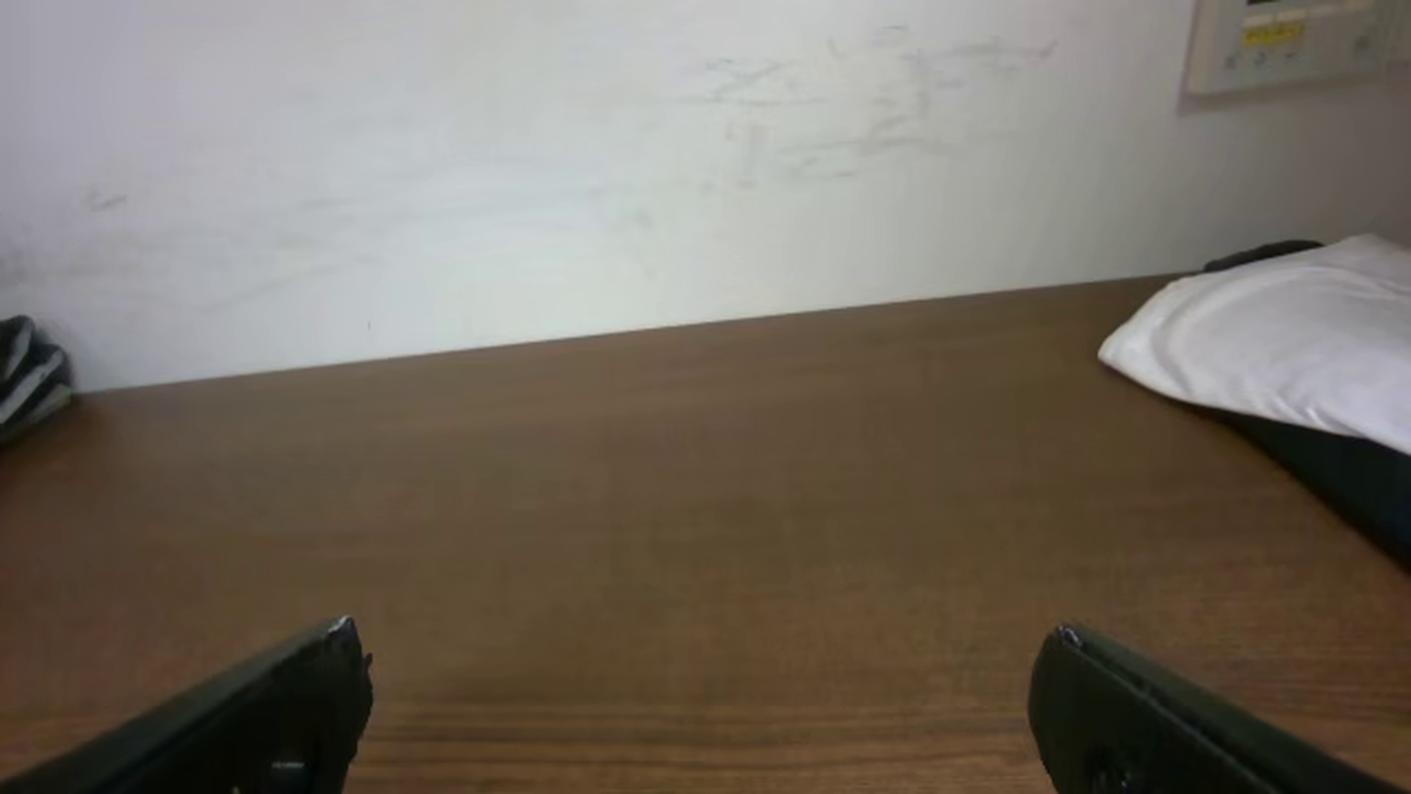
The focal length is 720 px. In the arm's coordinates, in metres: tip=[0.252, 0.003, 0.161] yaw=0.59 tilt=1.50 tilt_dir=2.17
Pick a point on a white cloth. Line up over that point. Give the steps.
White cloth: pixel (1271, 340)
Spot straight below the gripper: below the image
Error right in the image: about 0.305 m
Error up in the image: about 0.301 m
Image right, in the arm's axes = (cos(yaw), sin(yaw)) = (cos(0.59), sin(0.59)) = (0.831, 0.556)
Image up, in the arm's axes = (-sin(yaw), cos(yaw)) = (-0.556, 0.831)
Move = error right * image right + error up * image up = 0.305 * (0.831, 0.556) + 0.301 * (-0.556, 0.831) = (0.086, 0.420) m
Target = tip + move = (0.252, 0.003) + (0.086, 0.420) = (0.338, 0.423) m
Distance to move = sqrt(0.086^2 + 0.420^2) = 0.429 m
Lined up before the move (within 0.02 m)? 0.429 >= 0.02, so no
